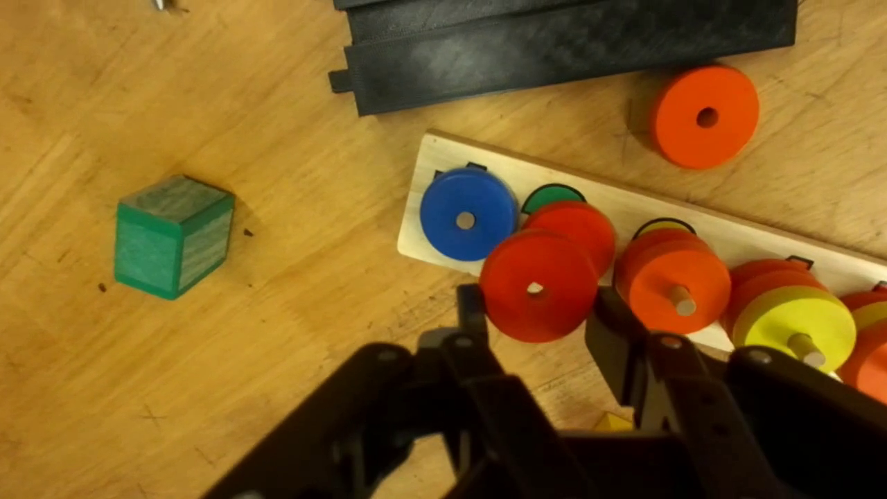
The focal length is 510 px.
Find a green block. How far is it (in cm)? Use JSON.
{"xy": [150, 249], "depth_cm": 20.0}
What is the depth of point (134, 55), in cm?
21.1
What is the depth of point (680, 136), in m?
0.187
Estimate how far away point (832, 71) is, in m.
0.181
